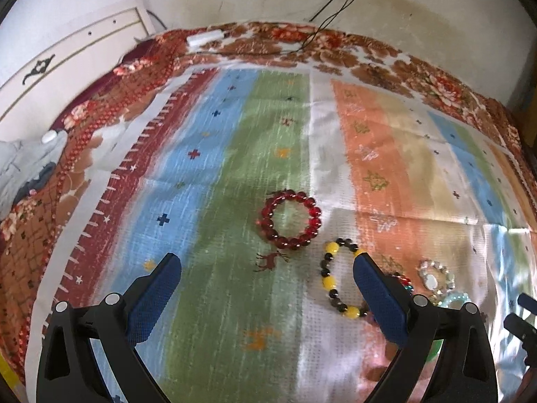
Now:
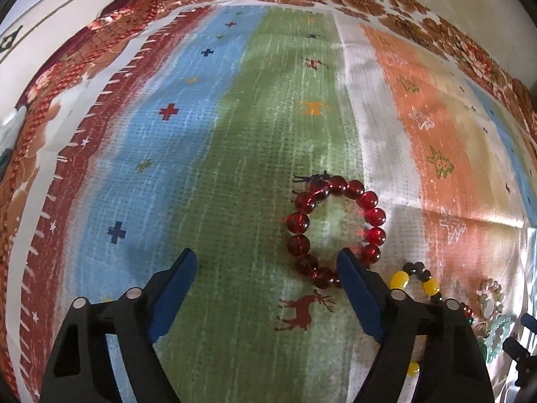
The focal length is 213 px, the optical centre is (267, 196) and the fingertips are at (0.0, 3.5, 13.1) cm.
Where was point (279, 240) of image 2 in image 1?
[257, 223]
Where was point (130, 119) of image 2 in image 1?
[168, 157]
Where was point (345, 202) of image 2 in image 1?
[296, 204]
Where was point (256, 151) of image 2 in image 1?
[246, 179]
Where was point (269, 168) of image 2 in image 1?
[253, 188]
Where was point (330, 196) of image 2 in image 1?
[286, 201]
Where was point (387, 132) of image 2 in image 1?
[333, 164]
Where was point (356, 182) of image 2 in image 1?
[302, 193]
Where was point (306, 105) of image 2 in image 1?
[278, 151]
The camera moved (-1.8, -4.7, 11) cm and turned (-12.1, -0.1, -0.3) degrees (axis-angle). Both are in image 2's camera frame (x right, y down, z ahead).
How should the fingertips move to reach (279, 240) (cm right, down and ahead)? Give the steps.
Match in image 1: (257, 223)
Lens distortion: small
Corrected for the turn = (257, 223) rotated by (12.1, 0.1, 0.3) degrees = (257, 178)
Parallax in y = 178 - 240 = -62 px
Pixels from centre = 178 - 196 = -18 px
Depth = (focal length · move down - pixels from centre · move ahead) / parallax = (213 · (-4.7) - (-18) · 11) / (-62) = (-1001.1 - (-198)) / (-62) = -803.1 / (-62) = 13.0 cm
Right of the camera = (x - centre x) · depth / focal length = (279 - 267) · 13.0 / 213 = 0.7 cm
Down from the camera = (y - centre y) · depth / focal length = (240 - 196) · 13.0 / 213 = 2.7 cm
From the fingertips = (right, down, depth) - fingertips = (0.7, 2.7, 13.0) - (0.0, 3.5, 13.1) = (0.7, -0.8, -0.1) cm
Between the fingers? yes
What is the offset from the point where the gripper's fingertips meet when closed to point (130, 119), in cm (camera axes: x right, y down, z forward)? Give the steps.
Match in image 1: (168, 157)
Lens distortion: too large to triangulate
Estimated depth ≈ 16.3 cm
Right of the camera ≈ -13.0 cm
Down from the camera ≈ -7.3 cm
From the fingertips = (right, down, depth) - fingertips = (-13.0, -7.3, 16.3) - (0.0, 3.5, 13.1) = (-13.0, -10.8, 3.2) cm
Between the fingers? no
